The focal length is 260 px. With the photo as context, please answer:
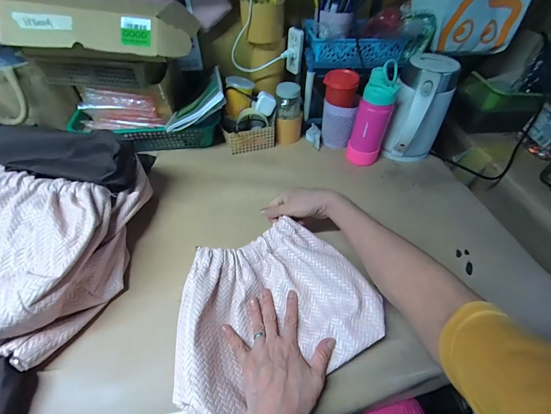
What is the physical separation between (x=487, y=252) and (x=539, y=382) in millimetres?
455

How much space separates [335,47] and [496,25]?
38.6cm

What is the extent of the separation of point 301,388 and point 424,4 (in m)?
0.81

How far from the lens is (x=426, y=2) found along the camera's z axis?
1.995ft

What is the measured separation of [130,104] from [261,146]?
31.5 cm

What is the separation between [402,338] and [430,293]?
0.12 meters

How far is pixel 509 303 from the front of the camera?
0.54 meters

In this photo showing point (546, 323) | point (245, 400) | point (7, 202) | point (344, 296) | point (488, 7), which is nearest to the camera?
point (245, 400)

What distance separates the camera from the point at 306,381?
1.042 feet

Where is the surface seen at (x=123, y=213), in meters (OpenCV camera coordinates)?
(-0.267, 0.011, 0.461)

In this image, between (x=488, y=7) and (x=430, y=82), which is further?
(x=488, y=7)

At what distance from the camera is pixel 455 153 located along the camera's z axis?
852 millimetres

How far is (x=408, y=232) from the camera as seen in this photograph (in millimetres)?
609

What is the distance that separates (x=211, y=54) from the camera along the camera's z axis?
0.73 m

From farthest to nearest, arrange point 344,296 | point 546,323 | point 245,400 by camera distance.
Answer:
1. point 546,323
2. point 344,296
3. point 245,400

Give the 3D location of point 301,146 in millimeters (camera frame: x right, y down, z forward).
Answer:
(73, -167, 731)

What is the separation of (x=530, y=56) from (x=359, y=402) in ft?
3.14

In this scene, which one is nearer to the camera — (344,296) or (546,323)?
(344,296)

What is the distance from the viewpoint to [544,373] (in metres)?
0.19

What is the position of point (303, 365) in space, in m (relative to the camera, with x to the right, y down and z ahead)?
(0.035, 0.203, 0.337)

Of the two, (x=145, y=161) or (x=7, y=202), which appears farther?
(x=145, y=161)

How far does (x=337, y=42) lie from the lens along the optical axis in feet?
1.97

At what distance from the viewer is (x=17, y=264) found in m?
0.39
